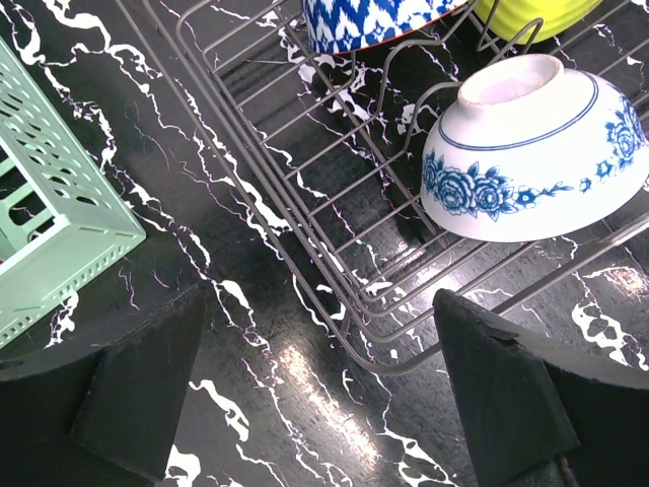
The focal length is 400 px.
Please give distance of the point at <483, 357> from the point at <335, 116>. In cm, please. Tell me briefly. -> Looks like 22.5cm.
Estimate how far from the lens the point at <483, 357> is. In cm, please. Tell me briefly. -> It's about 10.7cm away.
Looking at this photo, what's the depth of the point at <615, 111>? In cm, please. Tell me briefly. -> I'd say 17.7cm.
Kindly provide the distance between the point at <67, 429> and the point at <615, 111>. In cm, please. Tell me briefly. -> The distance is about 22.8cm.
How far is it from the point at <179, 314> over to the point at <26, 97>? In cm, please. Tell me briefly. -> Around 25.0cm.
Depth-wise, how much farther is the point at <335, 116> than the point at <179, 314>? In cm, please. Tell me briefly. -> Depth difference is 16.7cm.
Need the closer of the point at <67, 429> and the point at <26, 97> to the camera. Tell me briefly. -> The point at <67, 429>, I think.
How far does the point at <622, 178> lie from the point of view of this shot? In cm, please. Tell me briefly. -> Roughly 17.8cm.
